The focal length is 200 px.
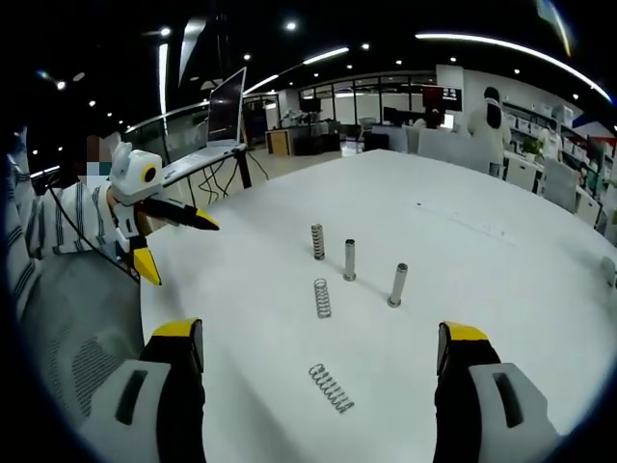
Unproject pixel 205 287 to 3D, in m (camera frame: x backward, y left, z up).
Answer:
(-0.271, 0.168, -0.078)

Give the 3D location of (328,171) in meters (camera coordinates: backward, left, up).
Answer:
(-0.726, -0.043, 0.239)

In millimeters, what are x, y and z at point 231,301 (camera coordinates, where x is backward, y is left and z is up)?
(-249, 114, -88)

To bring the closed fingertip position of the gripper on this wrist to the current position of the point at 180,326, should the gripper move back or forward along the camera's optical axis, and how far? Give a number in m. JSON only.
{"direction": "back", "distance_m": 0.045}

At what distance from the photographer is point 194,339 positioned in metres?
0.07

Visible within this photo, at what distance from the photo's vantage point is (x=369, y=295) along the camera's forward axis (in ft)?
0.79

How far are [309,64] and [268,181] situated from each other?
584.0 cm

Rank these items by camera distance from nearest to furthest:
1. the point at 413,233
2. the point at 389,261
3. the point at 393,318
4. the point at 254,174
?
1. the point at 393,318
2. the point at 389,261
3. the point at 413,233
4. the point at 254,174

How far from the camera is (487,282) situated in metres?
0.22

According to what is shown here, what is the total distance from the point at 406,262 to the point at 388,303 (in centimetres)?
8.3

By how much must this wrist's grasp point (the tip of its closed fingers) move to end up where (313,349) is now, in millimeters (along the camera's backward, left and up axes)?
(-61, 7, -54)

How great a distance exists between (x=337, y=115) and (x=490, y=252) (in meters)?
5.95

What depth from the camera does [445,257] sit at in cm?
28.0

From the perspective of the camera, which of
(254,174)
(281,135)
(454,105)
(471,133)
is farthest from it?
(281,135)

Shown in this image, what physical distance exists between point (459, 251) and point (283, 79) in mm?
6559

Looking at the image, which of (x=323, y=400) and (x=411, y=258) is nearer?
(x=323, y=400)

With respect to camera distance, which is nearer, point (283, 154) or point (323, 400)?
point (323, 400)

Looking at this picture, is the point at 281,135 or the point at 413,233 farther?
the point at 281,135

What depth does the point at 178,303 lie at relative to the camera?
9.57 inches

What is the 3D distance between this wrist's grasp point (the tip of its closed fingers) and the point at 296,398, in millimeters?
90

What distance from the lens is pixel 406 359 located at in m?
0.16

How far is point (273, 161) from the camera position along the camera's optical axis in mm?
4542

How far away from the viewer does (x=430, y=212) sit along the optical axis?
405mm

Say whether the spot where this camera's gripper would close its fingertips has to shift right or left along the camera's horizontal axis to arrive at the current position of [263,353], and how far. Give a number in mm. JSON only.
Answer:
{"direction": "left", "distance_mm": 60}

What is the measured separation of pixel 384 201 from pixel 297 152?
4.82m

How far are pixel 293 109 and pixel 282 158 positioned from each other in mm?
1959

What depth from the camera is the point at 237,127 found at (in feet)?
1.59
